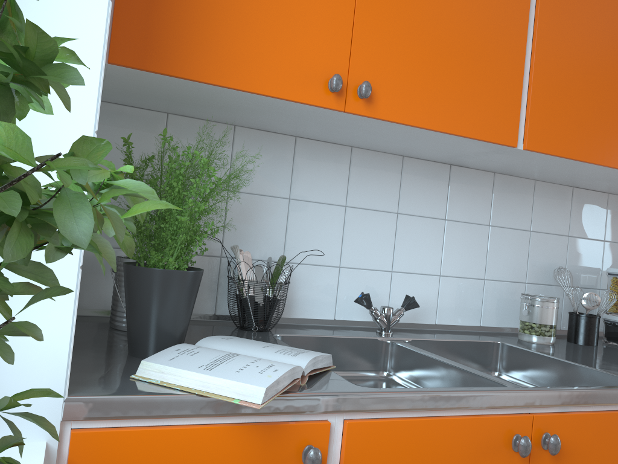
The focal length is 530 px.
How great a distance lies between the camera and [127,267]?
0.97 meters

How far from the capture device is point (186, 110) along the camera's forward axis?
1.38 meters

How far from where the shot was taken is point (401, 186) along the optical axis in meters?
1.71

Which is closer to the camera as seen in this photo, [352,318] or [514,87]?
[514,87]

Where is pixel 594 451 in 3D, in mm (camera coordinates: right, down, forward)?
(625, 465, 1107)

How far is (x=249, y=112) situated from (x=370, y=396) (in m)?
0.75

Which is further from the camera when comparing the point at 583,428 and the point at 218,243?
the point at 218,243

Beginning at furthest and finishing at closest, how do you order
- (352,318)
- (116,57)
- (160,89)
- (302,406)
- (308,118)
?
(352,318) > (308,118) > (160,89) > (116,57) > (302,406)

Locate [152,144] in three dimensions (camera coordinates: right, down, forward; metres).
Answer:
(-0.37, -0.22, 1.42)

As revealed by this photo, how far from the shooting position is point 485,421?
1.00 m

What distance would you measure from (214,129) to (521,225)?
1.14 m

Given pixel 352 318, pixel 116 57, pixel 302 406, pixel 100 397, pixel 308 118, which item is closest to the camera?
pixel 100 397

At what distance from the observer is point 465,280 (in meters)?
1.81

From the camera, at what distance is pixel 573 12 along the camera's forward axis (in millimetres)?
1491

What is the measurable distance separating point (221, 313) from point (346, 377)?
382 mm

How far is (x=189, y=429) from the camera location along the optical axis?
0.79 metres

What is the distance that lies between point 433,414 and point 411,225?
33.2 inches

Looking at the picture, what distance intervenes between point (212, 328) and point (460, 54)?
3.06 feet

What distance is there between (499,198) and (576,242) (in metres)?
0.40

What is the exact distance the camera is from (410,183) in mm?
1722

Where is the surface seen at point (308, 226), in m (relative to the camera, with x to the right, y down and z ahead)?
(0.05, 0.00, 1.59)

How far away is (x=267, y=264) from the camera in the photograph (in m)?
1.50

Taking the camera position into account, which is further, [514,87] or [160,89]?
[514,87]
